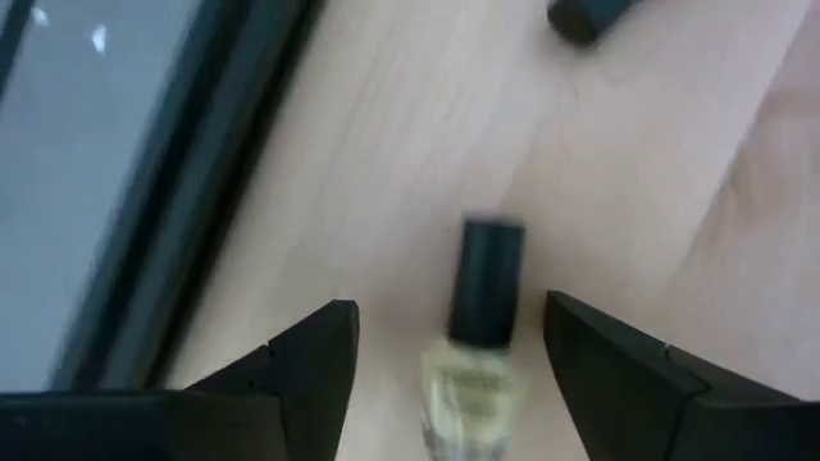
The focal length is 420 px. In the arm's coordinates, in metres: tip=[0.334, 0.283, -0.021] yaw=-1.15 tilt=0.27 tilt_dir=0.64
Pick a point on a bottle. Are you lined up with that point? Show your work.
Bottle: at (470, 384)
Going straight down, the gripper lands at: (451, 308)
Error right in the picture ≈ 0.003 m
Error up in the picture ≈ -0.012 m
Picture right, in the arm's axes = (cos(yaw), sin(yaw)) = (cos(-1.15), sin(-1.15)) = (0.408, -0.913)
Picture up, in the arm's axes = (-sin(yaw), cos(yaw)) = (0.913, 0.408)
Move = error right × picture right + error up × picture up = 0.003 × (0.408, -0.913) + (-0.012) × (0.913, 0.408) = (-0.010, -0.008) m
New position = tip + move = (0.334, 0.283) + (-0.010, -0.008) = (0.324, 0.275) m
Distance to move = √((-0.010)² + (-0.008)²) = 0.013 m
Lined up (within 0.02 m)? 0.013 < 0.02, so yes
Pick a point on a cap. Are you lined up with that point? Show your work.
Cap: at (484, 296)
Going straight down, the gripper lands at: (451, 308)
Error right in the picture ≈ 0.006 m
Error up in the picture ≈ 0.007 m
Picture right, in the arm's axes = (cos(yaw), sin(yaw)) = (cos(-1.15), sin(-1.15)) = (0.408, -0.913)
Picture up, in the arm's axes = (-sin(yaw), cos(yaw)) = (0.913, 0.408)
Move = error right × picture right + error up × picture up = 0.006 × (0.408, -0.913) + 0.007 × (0.913, 0.408) = (0.009, -0.003) m
New position = tip + move = (0.334, 0.283) + (0.009, -0.003) = (0.343, 0.280) m
Distance to move = √(0.009² + (-0.003)²) = 0.009 m
Lined up (within 0.02 m)? 0.009 < 0.02, so yes
